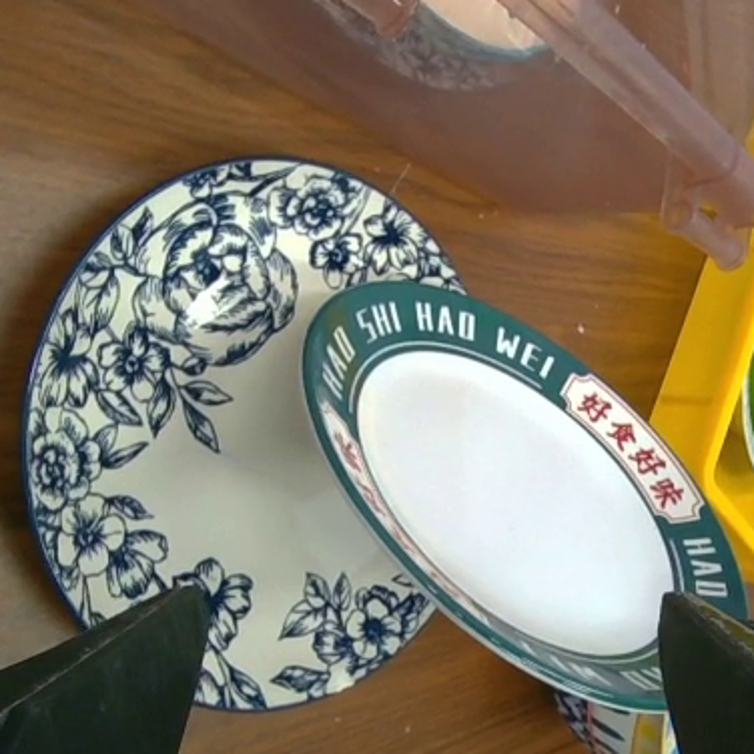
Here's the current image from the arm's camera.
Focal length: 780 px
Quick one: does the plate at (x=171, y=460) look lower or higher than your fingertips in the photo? Higher
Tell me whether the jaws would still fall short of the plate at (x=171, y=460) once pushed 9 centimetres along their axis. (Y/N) Y
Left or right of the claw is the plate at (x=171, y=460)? Left
